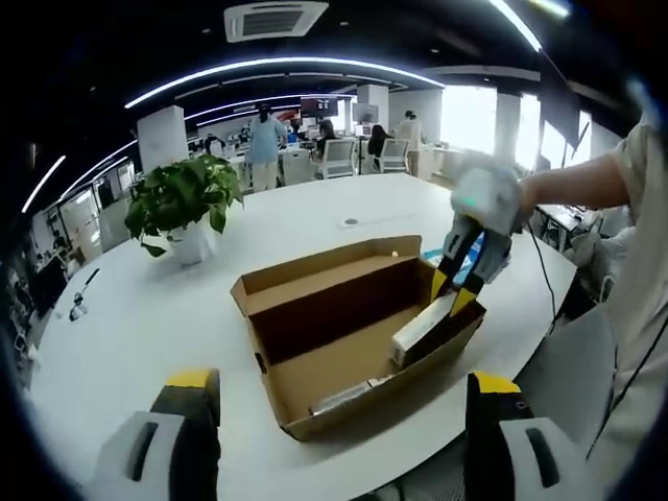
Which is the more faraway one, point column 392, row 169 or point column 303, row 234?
Point column 392, row 169

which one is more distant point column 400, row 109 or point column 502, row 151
Point column 400, row 109

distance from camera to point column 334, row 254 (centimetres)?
46.4 centimetres

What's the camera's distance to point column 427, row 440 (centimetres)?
20.1 centimetres

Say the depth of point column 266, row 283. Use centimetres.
41.1 centimetres

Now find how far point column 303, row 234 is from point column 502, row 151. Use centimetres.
449.8 centimetres

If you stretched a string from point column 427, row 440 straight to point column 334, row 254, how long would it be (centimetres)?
38.3 centimetres

